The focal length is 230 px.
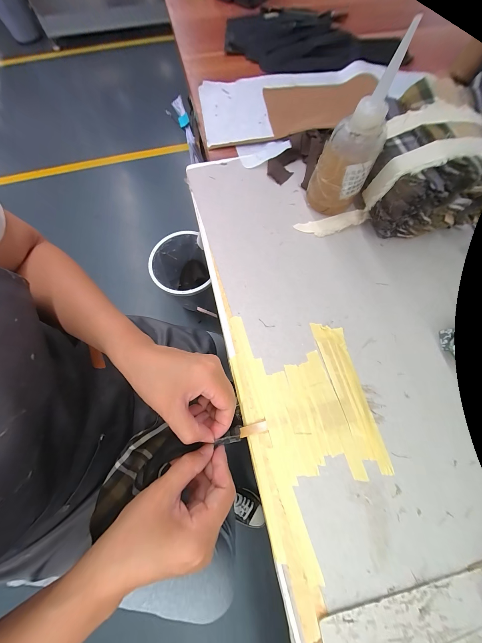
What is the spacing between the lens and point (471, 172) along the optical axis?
9.16 inches

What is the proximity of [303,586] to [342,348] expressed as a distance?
0.723 ft

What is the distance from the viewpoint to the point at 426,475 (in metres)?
0.229

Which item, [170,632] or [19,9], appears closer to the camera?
[170,632]

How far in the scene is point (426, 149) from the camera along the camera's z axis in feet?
0.835

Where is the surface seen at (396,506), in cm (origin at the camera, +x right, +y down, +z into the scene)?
(15.1, 17.9, 21.9)

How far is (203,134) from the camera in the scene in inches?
14.85

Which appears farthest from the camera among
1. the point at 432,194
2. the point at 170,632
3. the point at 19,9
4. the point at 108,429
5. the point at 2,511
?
the point at 19,9

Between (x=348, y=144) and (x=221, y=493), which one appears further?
(x=348, y=144)

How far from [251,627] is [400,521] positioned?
38.11 inches

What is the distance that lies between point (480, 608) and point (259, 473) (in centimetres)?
21.4

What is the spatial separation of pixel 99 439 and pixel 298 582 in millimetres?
284

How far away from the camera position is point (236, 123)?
1.263 ft

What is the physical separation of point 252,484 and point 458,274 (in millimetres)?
883

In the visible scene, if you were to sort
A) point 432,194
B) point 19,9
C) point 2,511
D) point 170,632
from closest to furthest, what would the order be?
point 2,511 < point 432,194 < point 170,632 < point 19,9

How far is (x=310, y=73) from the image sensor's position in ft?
1.536

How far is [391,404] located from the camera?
0.818 feet

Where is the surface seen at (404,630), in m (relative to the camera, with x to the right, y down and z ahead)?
(0.137, 0.259, 0.190)

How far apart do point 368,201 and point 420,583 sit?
406mm

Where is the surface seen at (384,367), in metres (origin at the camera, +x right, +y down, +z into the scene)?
(0.167, 0.054, 0.263)

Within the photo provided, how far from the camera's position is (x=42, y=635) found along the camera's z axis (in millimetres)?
149

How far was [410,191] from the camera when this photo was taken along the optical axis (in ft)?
0.821

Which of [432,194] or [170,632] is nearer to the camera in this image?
[432,194]
